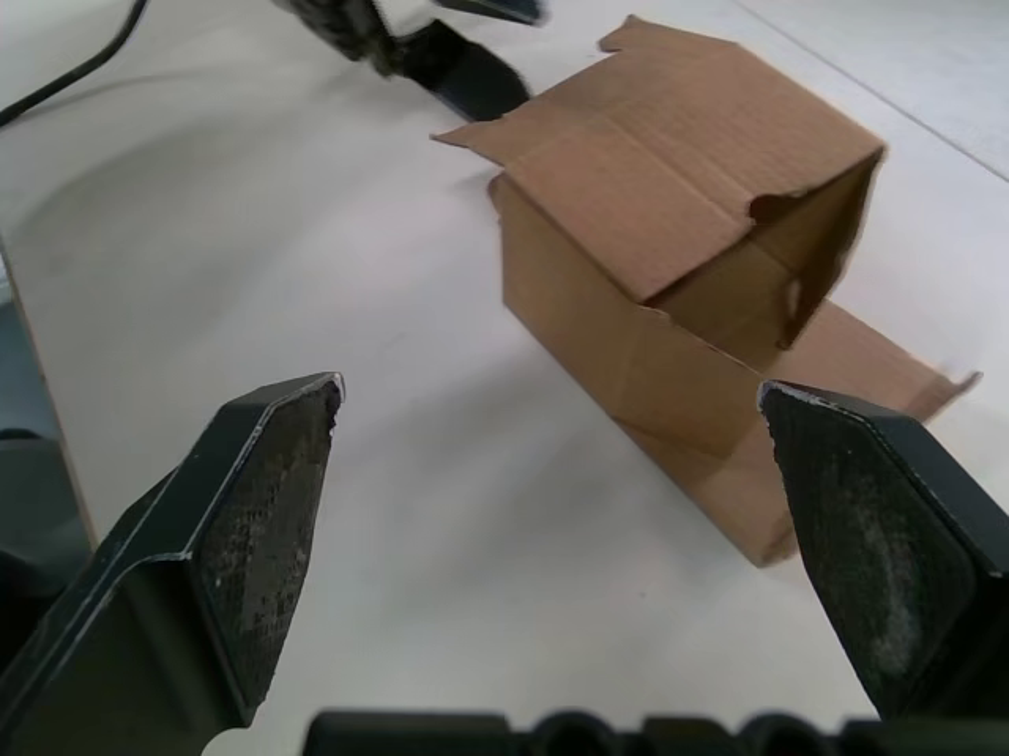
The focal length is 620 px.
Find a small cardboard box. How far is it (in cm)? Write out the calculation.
Position in the image: (681, 192)
Opposite edges: (579, 379), (849, 122)
Apparent size = sqrt((849 - 579)^2 + (379 - 122)^2) = 373 px
Actual size: about 11.7 cm
Distance = focal length * actual size / apparent size = 620 * 11.7 / 373 = 19.4 cm
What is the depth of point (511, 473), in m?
0.204
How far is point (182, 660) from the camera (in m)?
0.060
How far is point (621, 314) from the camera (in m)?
0.172
